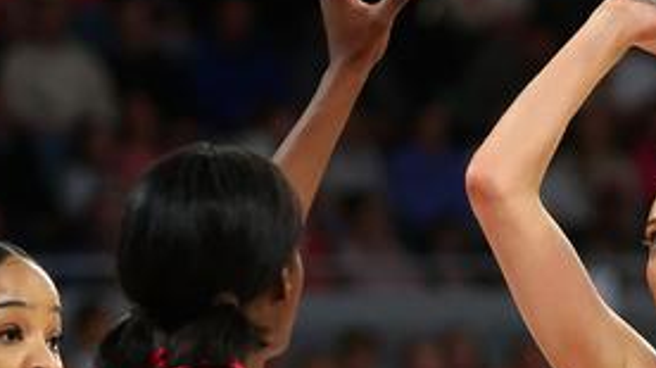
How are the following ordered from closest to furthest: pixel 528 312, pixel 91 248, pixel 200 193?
pixel 200 193 → pixel 528 312 → pixel 91 248

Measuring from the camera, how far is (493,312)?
27.8 metres

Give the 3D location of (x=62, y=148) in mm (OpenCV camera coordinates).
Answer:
(-1403, -188, 27997)

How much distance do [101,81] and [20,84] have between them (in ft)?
1.98

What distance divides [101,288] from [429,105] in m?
4.19

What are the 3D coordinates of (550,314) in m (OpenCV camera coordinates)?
(0.43, 0.25, 10.11)

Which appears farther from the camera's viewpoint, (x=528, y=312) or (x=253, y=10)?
(x=253, y=10)

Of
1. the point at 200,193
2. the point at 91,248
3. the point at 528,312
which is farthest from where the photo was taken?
the point at 91,248

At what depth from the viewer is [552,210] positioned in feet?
95.0

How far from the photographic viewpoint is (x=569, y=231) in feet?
93.8

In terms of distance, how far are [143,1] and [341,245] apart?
103 inches

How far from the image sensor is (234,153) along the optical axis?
7.82 metres

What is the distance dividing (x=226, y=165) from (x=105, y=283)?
1871 cm

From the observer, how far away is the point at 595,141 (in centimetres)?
2936

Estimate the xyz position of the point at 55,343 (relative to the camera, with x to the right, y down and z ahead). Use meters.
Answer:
(-0.53, 0.31, 10.34)

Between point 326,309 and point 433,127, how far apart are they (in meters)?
2.09

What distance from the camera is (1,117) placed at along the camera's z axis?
27.1 m

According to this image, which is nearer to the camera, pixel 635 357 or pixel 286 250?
pixel 286 250

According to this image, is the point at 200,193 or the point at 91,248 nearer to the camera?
the point at 200,193

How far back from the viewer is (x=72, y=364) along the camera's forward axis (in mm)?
23361

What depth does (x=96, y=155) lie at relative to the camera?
27257 millimetres

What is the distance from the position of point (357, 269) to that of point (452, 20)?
3874 millimetres

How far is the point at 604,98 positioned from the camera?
99.7 ft
